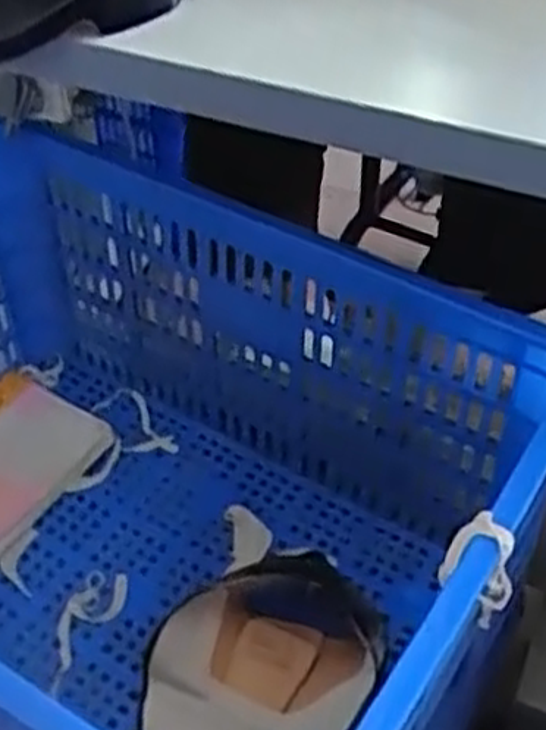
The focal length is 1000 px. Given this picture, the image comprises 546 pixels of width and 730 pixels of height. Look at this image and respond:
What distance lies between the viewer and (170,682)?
809mm

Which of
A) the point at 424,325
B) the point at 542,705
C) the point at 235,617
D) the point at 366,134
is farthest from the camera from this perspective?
the point at 542,705

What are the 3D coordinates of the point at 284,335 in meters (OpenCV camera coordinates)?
(0.010, -0.026, 0.873)

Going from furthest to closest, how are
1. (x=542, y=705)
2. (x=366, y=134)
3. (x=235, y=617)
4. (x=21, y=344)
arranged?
1. (x=21, y=344)
2. (x=542, y=705)
3. (x=235, y=617)
4. (x=366, y=134)

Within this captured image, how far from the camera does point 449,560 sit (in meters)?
0.62

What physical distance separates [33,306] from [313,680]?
0.49 meters

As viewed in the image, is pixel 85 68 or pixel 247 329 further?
pixel 247 329

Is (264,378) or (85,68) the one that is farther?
(264,378)

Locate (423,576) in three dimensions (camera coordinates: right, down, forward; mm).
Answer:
(135, 189, 907)

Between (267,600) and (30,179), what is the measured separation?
1.471 ft

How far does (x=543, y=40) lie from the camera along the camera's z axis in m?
0.80

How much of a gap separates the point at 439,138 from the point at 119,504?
20.46 inches

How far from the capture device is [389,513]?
3.066ft

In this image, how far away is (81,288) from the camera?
1013mm

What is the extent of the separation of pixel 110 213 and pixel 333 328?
0.25 metres

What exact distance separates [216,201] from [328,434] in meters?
0.24

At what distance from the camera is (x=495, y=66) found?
2.776ft

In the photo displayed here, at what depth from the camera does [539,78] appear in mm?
843

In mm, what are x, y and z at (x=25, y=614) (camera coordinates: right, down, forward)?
(-216, 216, 886)

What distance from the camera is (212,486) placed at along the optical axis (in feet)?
3.23

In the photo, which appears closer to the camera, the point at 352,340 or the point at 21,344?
the point at 352,340

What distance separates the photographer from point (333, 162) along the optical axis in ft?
4.82

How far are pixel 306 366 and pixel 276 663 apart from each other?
0.25 meters
